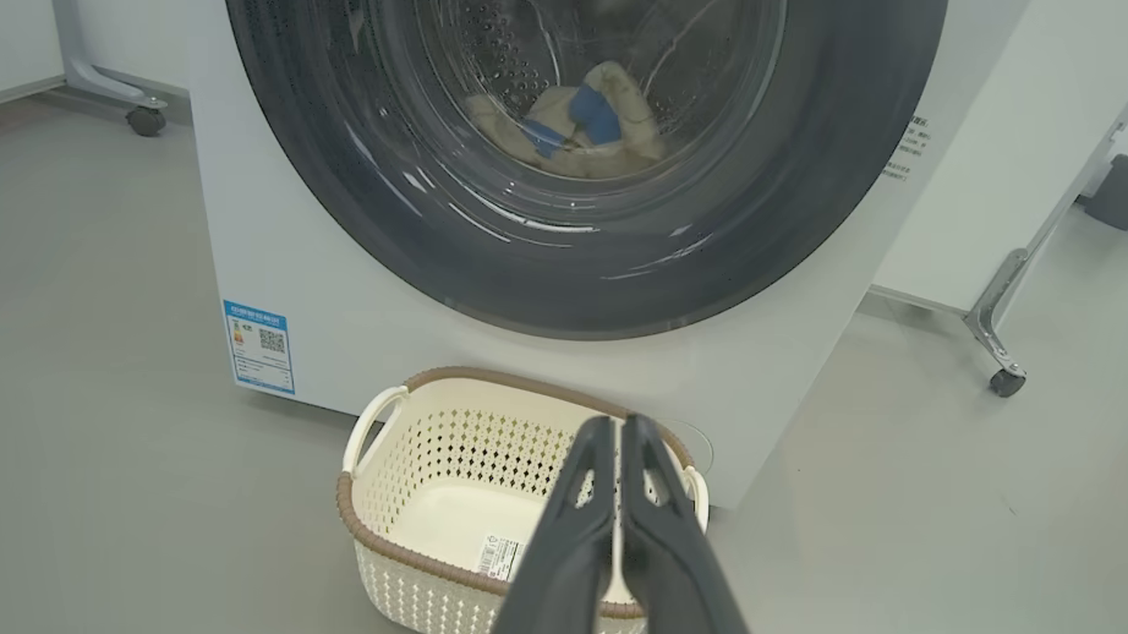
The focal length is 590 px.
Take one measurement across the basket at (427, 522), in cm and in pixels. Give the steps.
True span ≈ 23.1 cm
Edge pixels: (376, 606), (516, 377)
Span in pixels = √((516 − 376)² + (606 − 377)²) = 268 px
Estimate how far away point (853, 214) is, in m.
0.460
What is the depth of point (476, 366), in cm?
58.6
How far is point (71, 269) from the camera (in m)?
0.755
